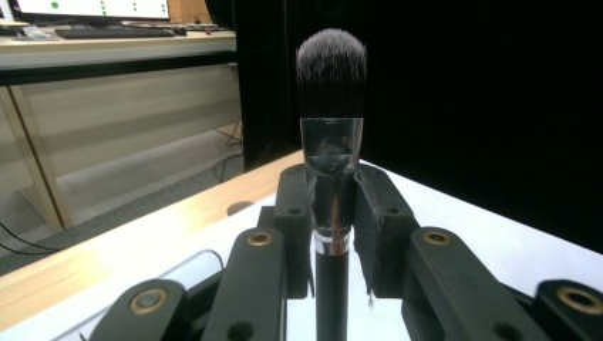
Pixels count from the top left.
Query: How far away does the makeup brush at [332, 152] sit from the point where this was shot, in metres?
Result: Roughly 0.081 m
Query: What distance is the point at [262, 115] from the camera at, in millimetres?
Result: Roughly 1470 mm
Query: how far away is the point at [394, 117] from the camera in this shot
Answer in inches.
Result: Roughly 42.4 in
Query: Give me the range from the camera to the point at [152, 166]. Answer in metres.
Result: Roughly 1.805 m
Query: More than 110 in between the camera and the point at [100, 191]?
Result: No
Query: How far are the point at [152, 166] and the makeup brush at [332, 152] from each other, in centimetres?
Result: Roughly 193.7 cm
